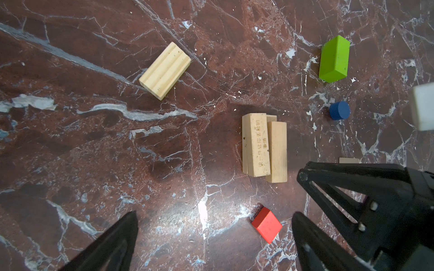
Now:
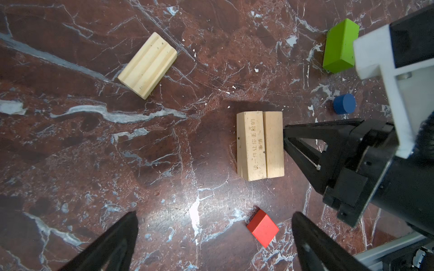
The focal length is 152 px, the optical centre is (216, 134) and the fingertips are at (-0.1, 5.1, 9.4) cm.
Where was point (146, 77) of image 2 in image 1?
[164, 80]
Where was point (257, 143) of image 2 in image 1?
[262, 142]
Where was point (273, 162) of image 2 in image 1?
[276, 161]
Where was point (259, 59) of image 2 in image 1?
[262, 68]
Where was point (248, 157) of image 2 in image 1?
[253, 154]
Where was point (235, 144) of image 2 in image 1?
[240, 144]
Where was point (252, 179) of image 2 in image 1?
[257, 175]
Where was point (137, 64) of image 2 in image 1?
[156, 68]
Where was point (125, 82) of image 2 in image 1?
[145, 84]
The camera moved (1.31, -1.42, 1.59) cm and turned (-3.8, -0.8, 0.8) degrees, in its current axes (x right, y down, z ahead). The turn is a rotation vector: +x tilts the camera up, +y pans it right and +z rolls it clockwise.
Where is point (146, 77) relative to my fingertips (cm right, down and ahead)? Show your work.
In image 1: (164, 80)
Lens distortion: small
Without the rotation = (164, 80) rotated by (3.8, 0.8, -0.8) degrees = (164, 69)
Shift in x = 164 − 146 = 18 px
Pixels from centre = 164 − 216 = -52 px
Depth = (focal length × move right − pixels from centre × move ahead) ÷ shift = (152 × 1.31 − (-52) × 1.59) ÷ 18 = (199.12 − (-82.68)) ÷ 18 = 281.8 ÷ 18 = 15.7 cm
Right of the camera ≈ -7.2 cm
Down from the camera ≈ -5.6 cm
From the fingertips = (right, down, depth) − fingertips = (-7.2, -5.6, 15.7) − (-0.1, 5.1, 9.4) = (-7.1, -10.7, 6.3) cm
Would closing now pinch that exact spot? no
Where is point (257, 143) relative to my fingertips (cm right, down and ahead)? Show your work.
In image 1: (262, 142)
Lens distortion: small
Without the rotation = (262, 142) rotated by (3.8, 0.8, -0.8) degrees = (264, 131)
Shift in y = 131 − 143 = -12 px
Pixels from centre = 131 − 134 = -3 px
Depth = (focal length × move down − pixels from centre × move ahead) ÷ shift = (152 × (-1.42) − (-3) × 1.59) ÷ (-12) = (-215.84 − (-4.77)) ÷ (-12) = -211.07 ÷ (-12) = 17.6 cm
Right of the camera = (x − centre x) × depth ÷ focal length = (257 − 216) × 17.6 ÷ 152 = 4.7 cm
Down from the camera = (y − centre y) × depth ÷ focal length = (143 − 134) × 17.6 ÷ 152 = 1.0 cm
From the fingertips = (right, down, depth) − fingertips = (4.7, 1.0, 17.6) − (-0.1, 5.1, 9.4) = (4.8, -4.1, 8.2) cm
Would closing now pinch that exact spot? no
